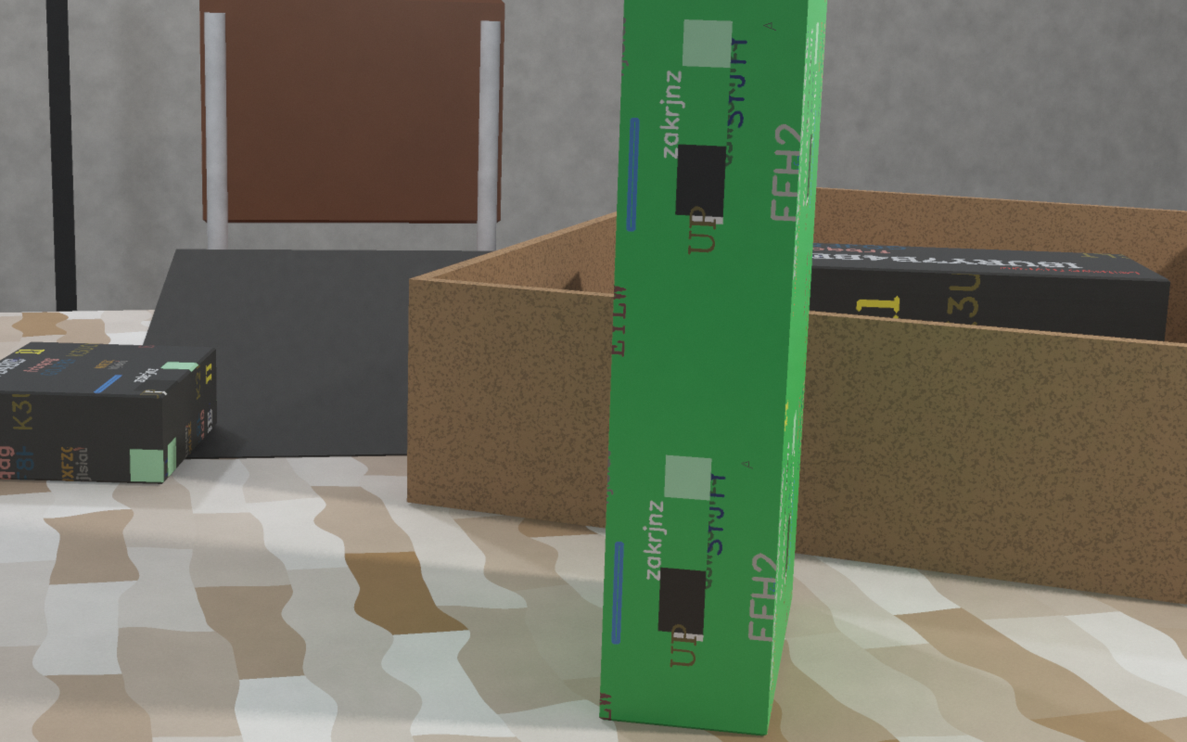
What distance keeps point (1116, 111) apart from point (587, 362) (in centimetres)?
449.2

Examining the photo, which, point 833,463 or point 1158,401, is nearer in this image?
point 1158,401

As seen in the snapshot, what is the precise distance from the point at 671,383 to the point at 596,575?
13.6 centimetres

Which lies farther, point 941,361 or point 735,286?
point 941,361

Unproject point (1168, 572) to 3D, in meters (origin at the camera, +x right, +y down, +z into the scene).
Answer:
(0.166, 0.058, 0.496)

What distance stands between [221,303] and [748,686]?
0.591m

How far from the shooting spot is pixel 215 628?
455 mm

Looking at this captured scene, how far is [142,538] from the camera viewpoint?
52.8cm

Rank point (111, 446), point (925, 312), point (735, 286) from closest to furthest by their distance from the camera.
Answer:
point (735, 286) → point (111, 446) → point (925, 312)

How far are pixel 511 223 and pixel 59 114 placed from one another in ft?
5.677

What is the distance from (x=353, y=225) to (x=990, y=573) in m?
3.897

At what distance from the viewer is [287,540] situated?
1.740ft

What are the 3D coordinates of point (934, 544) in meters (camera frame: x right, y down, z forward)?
(0.102, 0.052, 0.517)

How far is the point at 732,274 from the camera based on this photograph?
14.85 inches

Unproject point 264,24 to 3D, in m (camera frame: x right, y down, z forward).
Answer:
(-0.450, -0.474, 2.356)

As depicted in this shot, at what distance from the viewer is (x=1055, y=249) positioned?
854 millimetres

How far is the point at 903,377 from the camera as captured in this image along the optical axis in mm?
510

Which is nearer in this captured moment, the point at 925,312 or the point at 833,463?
the point at 833,463

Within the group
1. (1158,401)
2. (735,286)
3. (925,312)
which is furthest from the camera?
(925,312)

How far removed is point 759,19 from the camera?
0.365m

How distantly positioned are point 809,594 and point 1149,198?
15.106 feet

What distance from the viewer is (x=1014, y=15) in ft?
15.124

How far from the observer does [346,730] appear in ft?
1.293
